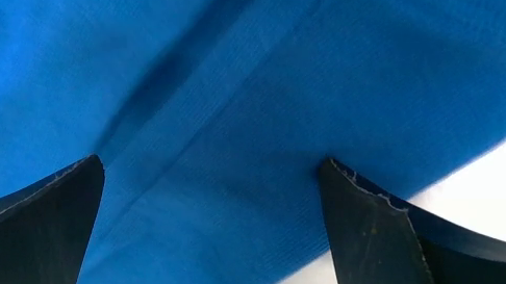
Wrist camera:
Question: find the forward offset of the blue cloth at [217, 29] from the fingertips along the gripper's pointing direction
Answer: ~0.026 metres

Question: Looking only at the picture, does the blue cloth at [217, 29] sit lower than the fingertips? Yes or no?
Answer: No

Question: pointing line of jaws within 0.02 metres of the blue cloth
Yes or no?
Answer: No

